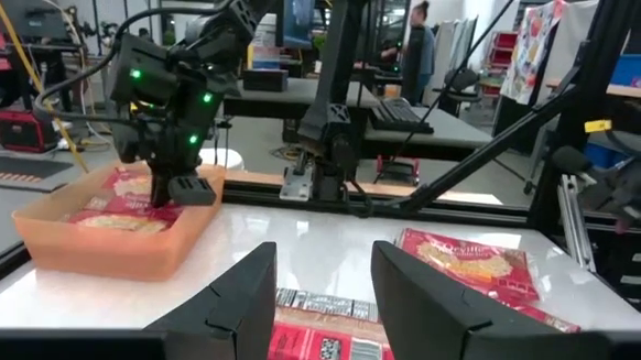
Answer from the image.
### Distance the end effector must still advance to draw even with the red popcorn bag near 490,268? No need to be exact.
Approximately 0.29 m

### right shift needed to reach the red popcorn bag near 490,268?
Yes

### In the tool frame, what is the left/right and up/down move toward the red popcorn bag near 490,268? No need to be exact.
Right: 0.24 m, down: 0.18 m

